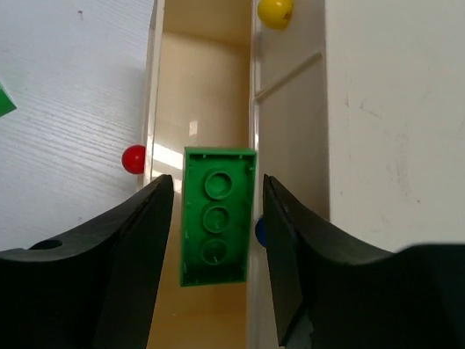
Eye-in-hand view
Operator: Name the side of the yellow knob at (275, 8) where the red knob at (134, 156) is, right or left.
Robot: left
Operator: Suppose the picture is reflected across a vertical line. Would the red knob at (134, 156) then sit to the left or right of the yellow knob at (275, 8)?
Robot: right
